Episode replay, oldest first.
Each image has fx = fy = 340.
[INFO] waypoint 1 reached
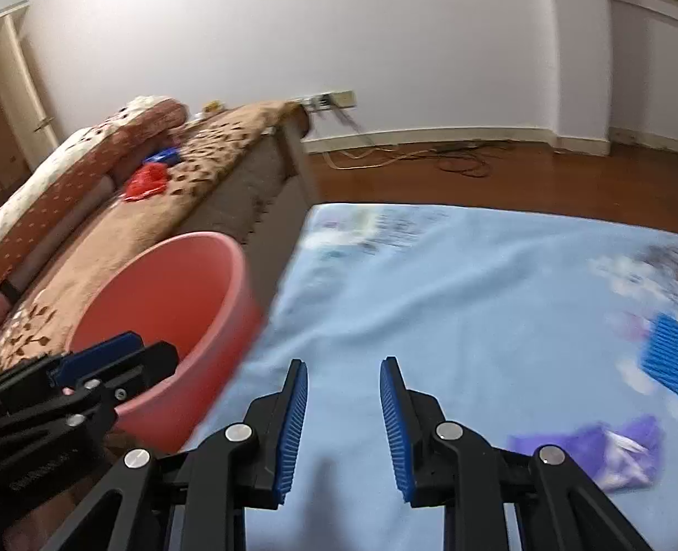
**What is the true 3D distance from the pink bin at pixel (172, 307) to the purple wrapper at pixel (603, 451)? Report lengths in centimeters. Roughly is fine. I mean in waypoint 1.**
44 cm.

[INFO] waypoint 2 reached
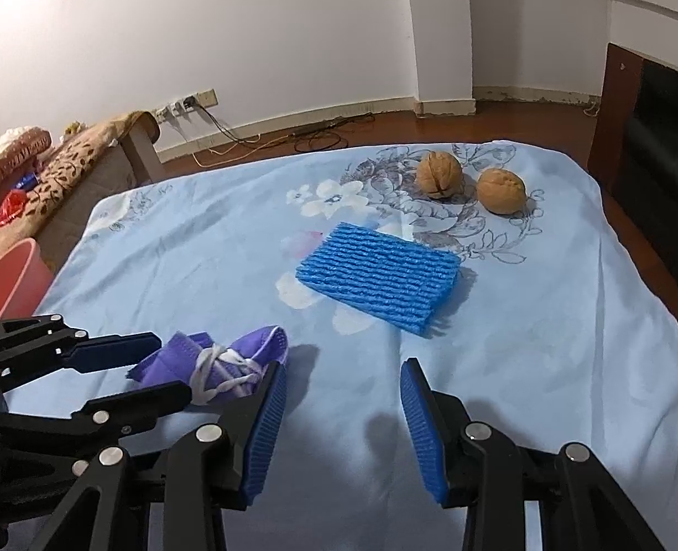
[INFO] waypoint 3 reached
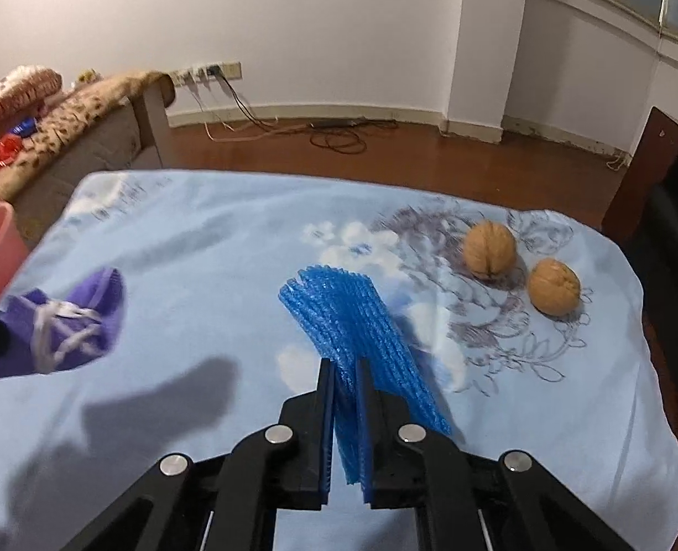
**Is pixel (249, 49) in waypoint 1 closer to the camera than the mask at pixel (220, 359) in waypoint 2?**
No.

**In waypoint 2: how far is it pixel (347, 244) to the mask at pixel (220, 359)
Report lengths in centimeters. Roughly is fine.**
11 cm.

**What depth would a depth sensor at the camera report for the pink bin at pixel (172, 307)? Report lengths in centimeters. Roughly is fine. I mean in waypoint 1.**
38 cm.

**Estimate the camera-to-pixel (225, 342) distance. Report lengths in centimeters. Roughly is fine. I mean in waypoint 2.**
20 cm.

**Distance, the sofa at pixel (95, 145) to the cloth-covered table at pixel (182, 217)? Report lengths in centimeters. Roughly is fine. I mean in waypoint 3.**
61 cm.

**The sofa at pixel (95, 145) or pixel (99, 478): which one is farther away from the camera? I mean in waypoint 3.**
The sofa at pixel (95, 145).

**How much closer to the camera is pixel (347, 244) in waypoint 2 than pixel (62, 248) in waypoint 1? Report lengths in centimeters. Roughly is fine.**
28 cm.

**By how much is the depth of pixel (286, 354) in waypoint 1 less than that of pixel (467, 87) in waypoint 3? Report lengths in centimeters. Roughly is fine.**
103 cm.

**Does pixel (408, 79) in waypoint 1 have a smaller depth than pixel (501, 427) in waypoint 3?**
No.

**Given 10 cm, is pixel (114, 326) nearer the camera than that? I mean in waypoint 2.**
No.

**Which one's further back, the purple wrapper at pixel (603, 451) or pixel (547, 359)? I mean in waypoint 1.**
Pixel (547, 359).

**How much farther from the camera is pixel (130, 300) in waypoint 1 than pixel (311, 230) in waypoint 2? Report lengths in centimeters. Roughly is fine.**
10 cm.

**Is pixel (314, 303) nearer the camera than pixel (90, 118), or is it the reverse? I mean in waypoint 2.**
Pixel (314, 303).

